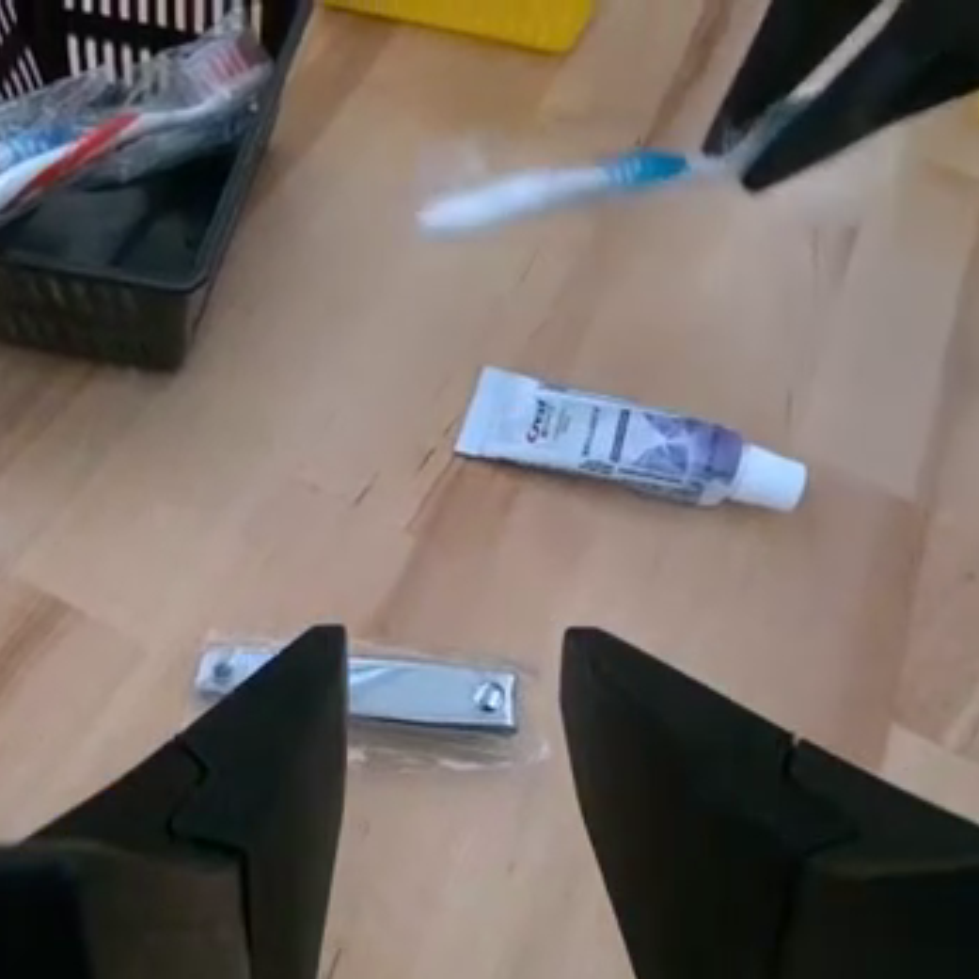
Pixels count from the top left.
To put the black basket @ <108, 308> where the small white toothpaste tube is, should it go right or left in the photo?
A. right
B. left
A. right

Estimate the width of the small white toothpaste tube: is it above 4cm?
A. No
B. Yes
A. No

